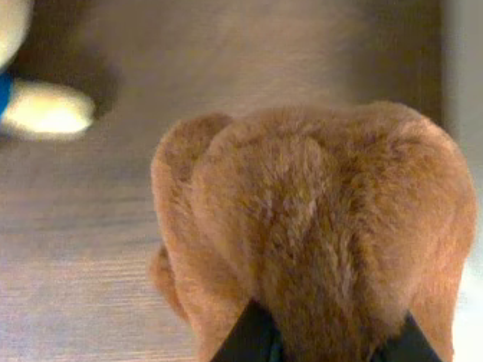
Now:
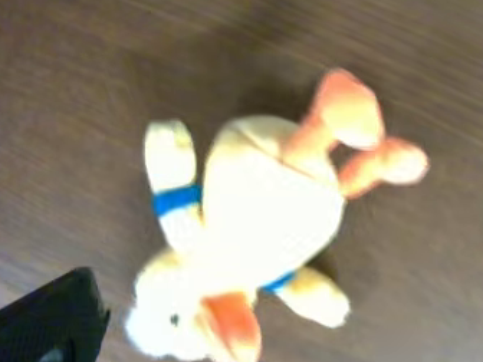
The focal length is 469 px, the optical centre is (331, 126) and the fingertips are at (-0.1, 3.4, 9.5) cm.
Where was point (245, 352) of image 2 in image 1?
out of view
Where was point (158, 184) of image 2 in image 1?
out of view
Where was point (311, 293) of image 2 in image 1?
[48, 107]
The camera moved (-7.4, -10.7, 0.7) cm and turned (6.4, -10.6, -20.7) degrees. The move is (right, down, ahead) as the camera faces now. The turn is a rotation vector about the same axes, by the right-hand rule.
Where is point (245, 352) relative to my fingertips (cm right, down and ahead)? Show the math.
In image 1: out of view, so can't triangulate
Depth ≈ 18.6 cm
Right of the camera = (x - centre x) · depth / focal length = (245 - 331) · 18.6 / 469 = -3.4 cm
Down from the camera = (y - centre y) · depth / focal length = (352 - 126) · 18.6 / 469 = 9.0 cm
Offset = (right, down, depth) - fingertips = (-3.4, 9.0, 18.6) - (-0.1, 3.4, 9.5) = (-3.3, 5.6, 9.1) cm
Between the fingers? no
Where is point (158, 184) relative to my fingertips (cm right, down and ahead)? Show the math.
In image 1: out of view, so can't triangulate
Depth ≈ 19.8 cm
Right of the camera = (x - centre x) · depth / focal length = (158 - 331) · 19.8 / 469 = -7.3 cm
Down from the camera = (y - centre y) · depth / focal length = (184 - 126) · 19.8 / 469 = 2.4 cm
Offset = (right, down, depth) - fingertips = (-7.3, 2.4, 19.8) - (-0.1, 3.4, 9.5) = (-7.2, -1.0, 10.3) cm
Between the fingers? no
